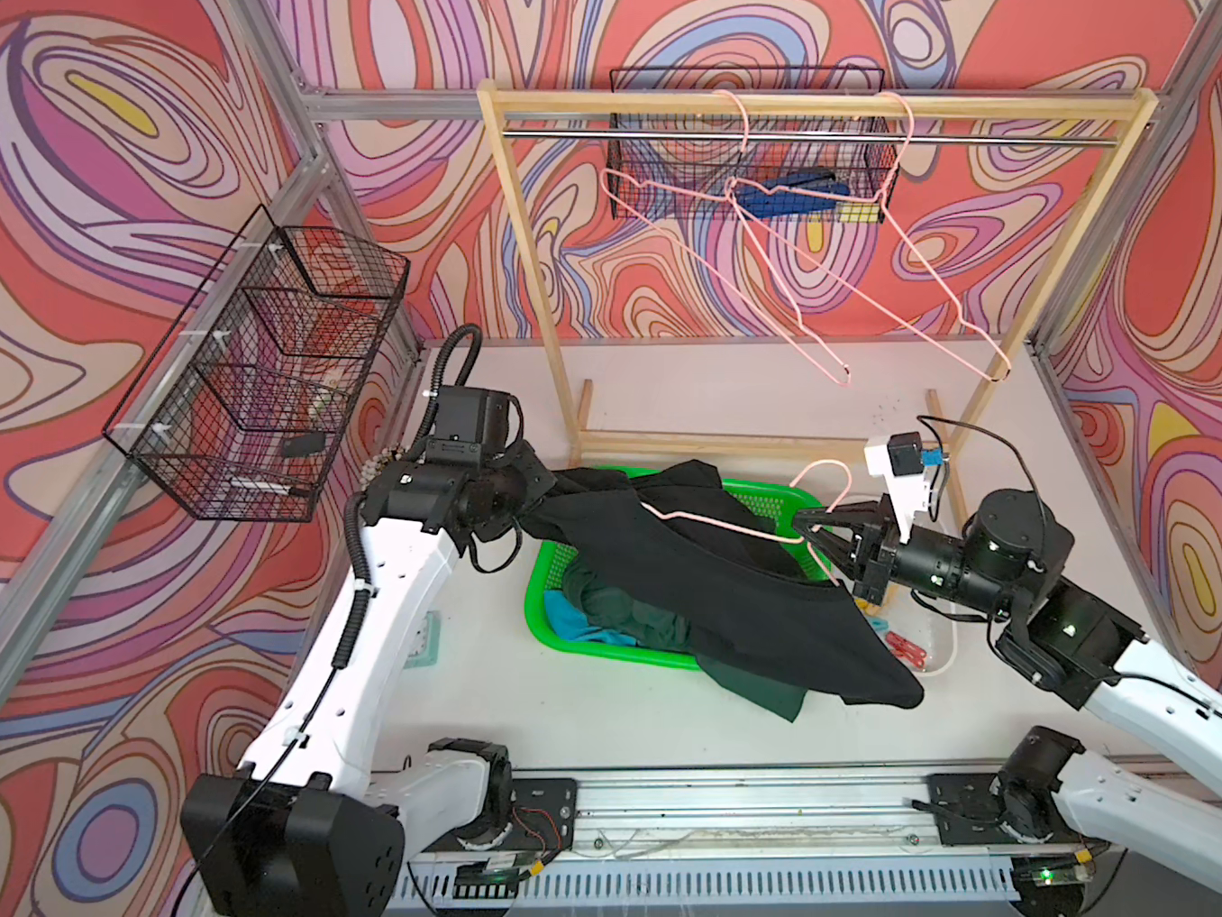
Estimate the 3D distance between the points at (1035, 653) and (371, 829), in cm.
48.9
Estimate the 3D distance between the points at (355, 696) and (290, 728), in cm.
3.8
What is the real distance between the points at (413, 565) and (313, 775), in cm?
13.7
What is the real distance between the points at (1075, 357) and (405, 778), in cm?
118.4
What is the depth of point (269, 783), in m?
0.385
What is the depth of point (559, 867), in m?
0.723
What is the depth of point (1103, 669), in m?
0.503
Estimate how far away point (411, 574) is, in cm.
47.3
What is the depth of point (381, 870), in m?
0.426
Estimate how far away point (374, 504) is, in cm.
51.2
